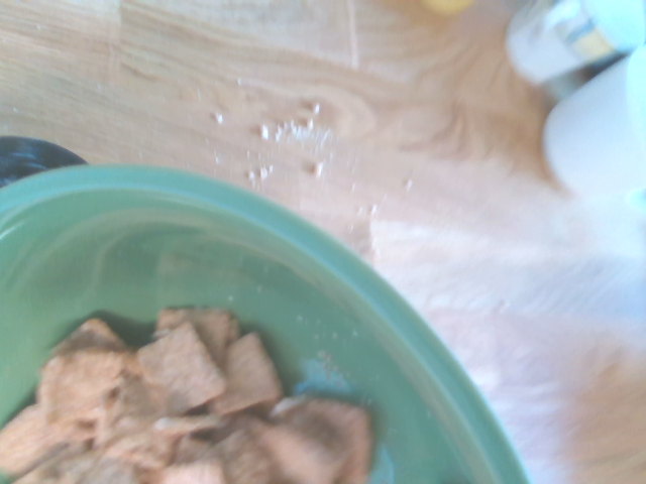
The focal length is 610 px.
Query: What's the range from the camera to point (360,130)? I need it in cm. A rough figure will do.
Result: 38 centimeters
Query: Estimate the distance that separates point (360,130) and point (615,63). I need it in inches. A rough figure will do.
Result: 10 inches
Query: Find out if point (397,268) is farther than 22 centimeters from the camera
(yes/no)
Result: yes
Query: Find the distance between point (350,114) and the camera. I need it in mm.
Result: 378 millimeters
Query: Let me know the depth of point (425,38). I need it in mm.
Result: 433 millimeters
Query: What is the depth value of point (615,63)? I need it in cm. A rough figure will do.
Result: 51 centimeters
